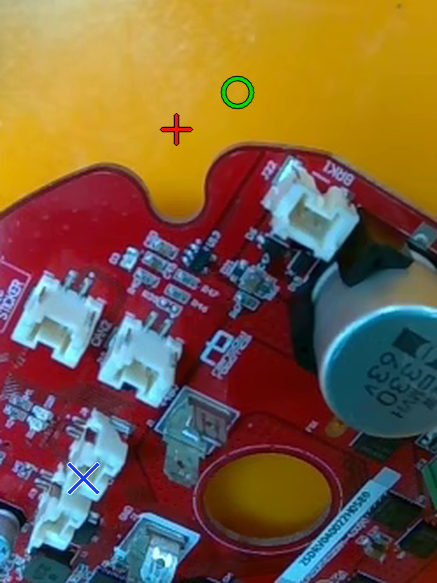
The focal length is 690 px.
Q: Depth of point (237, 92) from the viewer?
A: approximately 9.4cm
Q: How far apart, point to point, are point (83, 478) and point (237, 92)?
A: approximately 5.6cm
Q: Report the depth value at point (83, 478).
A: approximately 9.1cm
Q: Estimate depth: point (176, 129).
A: approximately 9.5cm
